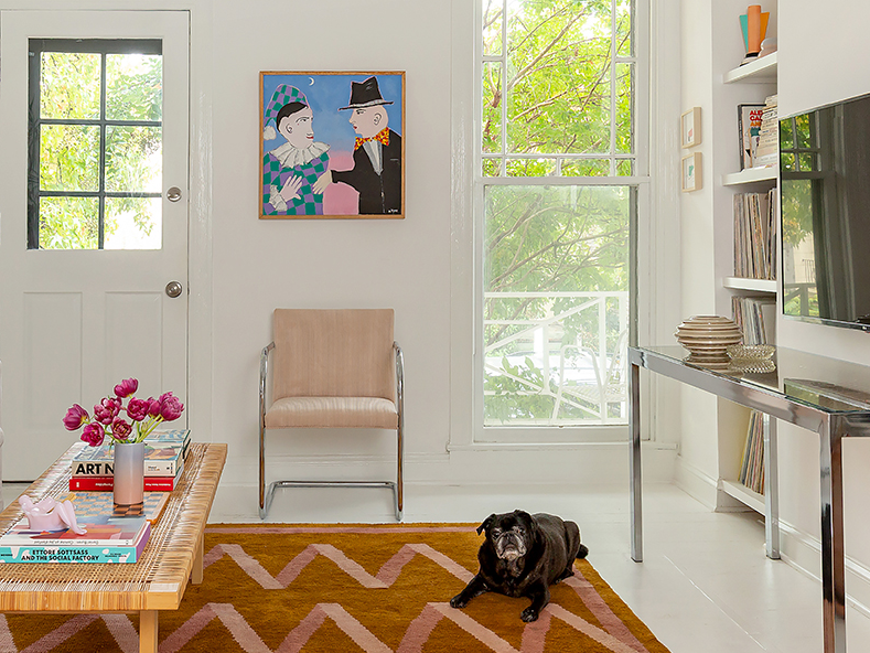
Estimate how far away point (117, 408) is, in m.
2.455
